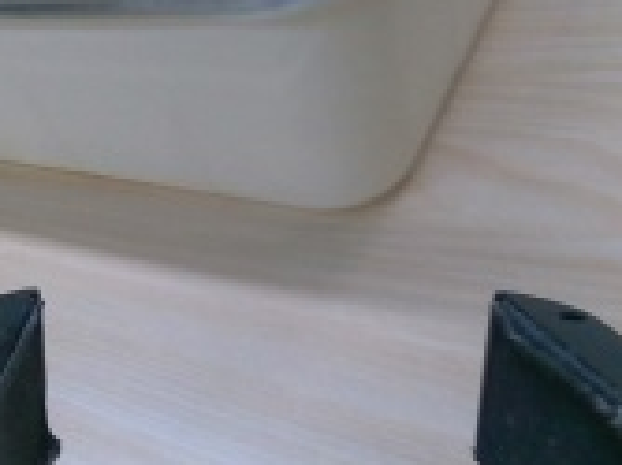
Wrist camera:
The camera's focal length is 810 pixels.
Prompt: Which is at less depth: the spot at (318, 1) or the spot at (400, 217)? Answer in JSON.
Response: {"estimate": "spot at (318, 1)"}

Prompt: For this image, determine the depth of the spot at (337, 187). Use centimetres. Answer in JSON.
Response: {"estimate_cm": 23.7}

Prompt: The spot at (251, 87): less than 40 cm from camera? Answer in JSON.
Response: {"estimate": true}

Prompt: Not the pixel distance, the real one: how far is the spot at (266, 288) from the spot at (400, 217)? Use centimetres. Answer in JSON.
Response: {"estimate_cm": 4.4}

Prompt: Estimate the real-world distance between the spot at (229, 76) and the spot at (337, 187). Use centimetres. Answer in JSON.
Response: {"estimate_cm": 4.7}

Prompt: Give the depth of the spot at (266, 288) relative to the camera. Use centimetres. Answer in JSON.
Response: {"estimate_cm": 23.3}

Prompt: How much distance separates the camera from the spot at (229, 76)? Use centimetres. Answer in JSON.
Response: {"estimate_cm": 21.2}

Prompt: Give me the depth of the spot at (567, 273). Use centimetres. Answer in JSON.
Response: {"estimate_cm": 21.7}

